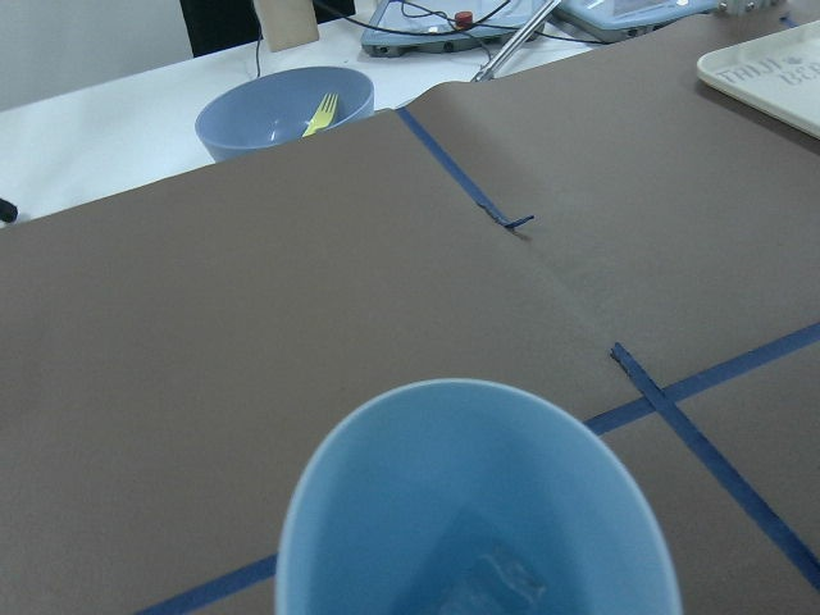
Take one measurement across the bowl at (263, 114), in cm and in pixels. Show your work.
True size ≈ 19.6 cm
Edges: (198, 133), (369, 80)
Size in pixels = √((369 − 198)² + (133 − 80)²) = 179 px
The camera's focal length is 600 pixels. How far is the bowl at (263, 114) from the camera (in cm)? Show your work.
Distance = focal length × true size ÷ size in pixels = 600 × 19.6 ÷ 179 = 65.7 cm
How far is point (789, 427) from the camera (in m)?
0.273
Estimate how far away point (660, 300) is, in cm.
34.4
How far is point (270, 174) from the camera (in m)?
0.521
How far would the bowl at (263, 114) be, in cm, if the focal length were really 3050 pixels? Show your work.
Distance = focal length × true size ÷ size in pixels = 3050 × 19.6 ÷ 179 = 334.0 cm
